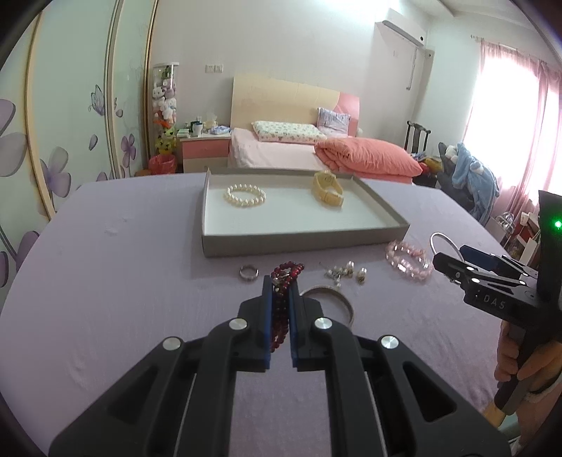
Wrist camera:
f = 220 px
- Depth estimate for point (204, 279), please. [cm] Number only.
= 23
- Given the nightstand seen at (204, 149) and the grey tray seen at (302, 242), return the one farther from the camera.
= nightstand
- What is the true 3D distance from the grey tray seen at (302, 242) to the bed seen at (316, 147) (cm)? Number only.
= 155
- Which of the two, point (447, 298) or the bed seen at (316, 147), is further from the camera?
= bed seen at (316, 147)
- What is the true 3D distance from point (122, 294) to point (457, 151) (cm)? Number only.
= 255
